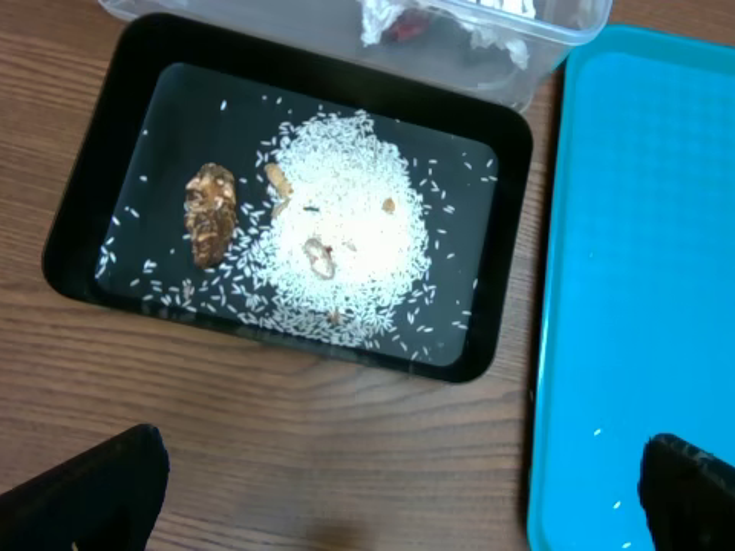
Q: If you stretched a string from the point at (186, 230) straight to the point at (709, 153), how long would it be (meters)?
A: approximately 0.398 meters
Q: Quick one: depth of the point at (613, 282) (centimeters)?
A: approximately 35.0 centimeters
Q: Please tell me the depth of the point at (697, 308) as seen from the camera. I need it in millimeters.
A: approximately 351 millimeters
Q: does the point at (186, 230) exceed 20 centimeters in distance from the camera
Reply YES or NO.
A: YES
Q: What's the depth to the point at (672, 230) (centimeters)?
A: approximately 36.0 centimeters
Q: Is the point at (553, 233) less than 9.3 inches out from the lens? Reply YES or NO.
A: NO
